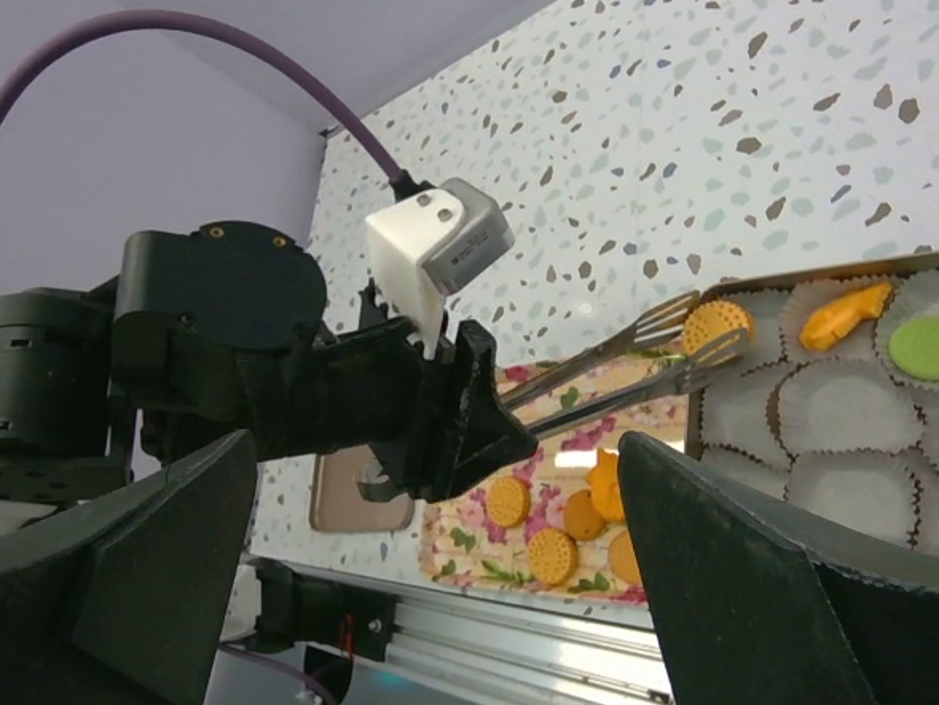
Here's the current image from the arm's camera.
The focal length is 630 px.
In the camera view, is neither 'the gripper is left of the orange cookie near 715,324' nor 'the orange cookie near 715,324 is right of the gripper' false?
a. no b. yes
b
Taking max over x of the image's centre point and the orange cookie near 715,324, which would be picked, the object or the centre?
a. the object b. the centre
a
